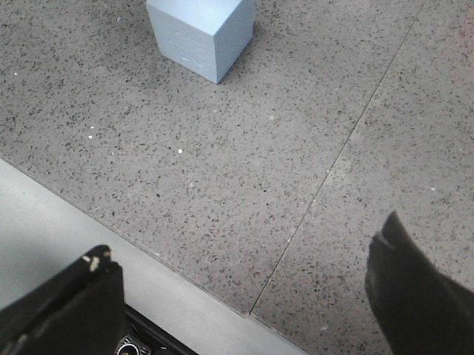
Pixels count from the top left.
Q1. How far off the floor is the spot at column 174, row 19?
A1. 55 millimetres

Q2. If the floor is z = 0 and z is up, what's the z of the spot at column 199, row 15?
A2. 60 millimetres

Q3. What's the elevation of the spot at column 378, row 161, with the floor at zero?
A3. 0 millimetres

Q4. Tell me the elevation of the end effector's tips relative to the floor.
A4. 144 millimetres

